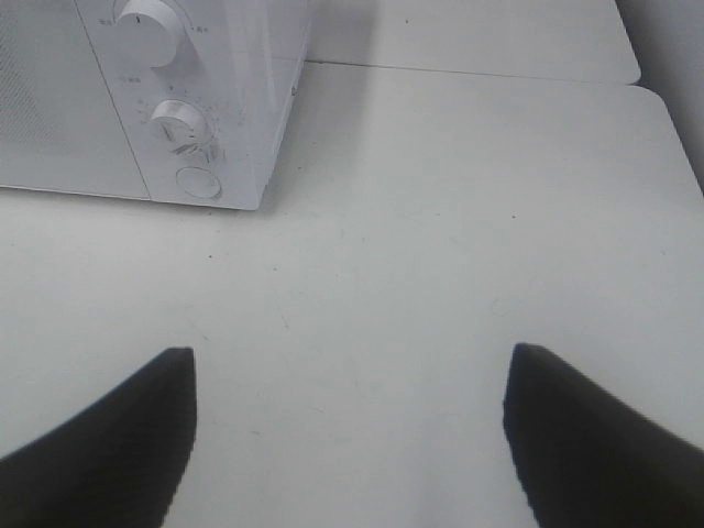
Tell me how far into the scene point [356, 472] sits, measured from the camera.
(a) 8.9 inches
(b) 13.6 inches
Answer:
b
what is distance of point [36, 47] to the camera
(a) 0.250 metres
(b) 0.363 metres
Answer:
b
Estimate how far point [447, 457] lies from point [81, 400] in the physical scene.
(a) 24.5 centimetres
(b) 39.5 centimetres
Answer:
a
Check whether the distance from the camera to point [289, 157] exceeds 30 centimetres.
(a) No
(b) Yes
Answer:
b
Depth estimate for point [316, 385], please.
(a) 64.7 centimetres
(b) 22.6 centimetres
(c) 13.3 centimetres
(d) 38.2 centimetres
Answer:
d
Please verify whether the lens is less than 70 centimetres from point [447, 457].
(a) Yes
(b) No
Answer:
a
